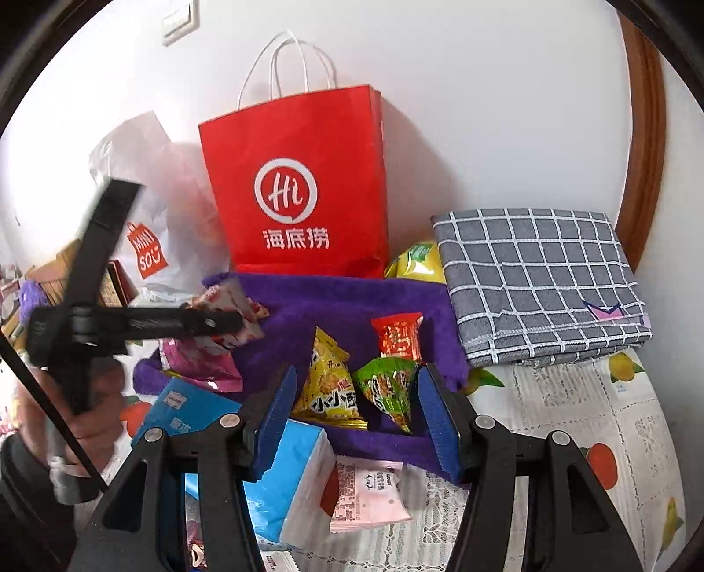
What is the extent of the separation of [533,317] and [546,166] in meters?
0.252

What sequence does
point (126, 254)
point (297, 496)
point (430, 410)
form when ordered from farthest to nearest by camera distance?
1. point (126, 254)
2. point (297, 496)
3. point (430, 410)

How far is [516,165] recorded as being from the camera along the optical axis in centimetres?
32.3

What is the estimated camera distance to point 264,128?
253 millimetres

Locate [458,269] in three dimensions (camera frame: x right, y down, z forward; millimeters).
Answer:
(120, -36, 307)

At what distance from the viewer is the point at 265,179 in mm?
293

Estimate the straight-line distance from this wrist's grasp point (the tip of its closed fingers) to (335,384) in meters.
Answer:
0.091

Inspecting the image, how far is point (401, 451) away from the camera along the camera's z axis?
169mm

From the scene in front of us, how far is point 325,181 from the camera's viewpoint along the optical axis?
0.939 feet

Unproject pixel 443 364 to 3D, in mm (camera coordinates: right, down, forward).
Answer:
(76, 58, 228)

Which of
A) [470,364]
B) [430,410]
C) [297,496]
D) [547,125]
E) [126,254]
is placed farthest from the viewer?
[126,254]

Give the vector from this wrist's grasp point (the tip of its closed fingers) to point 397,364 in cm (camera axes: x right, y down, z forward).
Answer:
(3.0, 1.4, 7.6)

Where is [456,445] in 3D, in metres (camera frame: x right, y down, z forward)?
(0.029, 0.043, 0.067)

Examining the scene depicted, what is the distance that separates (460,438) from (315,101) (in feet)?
1.018

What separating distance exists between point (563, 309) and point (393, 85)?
0.372 metres

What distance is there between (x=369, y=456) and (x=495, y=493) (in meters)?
0.159

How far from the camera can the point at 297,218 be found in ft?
1.048

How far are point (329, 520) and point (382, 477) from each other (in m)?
0.055

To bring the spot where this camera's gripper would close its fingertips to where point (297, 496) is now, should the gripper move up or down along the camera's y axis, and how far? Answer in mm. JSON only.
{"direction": "down", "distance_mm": 82}

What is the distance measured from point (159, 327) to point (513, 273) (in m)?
0.364

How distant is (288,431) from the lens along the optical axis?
16.1cm

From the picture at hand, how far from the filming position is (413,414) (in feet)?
0.675

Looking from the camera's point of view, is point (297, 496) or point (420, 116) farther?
point (420, 116)

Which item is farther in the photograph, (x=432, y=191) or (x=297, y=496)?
(x=432, y=191)

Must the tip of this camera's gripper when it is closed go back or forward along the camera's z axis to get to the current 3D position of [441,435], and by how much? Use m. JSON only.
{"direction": "back", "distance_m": 0.049}

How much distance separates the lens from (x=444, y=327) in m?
0.270

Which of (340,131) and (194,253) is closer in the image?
(340,131)
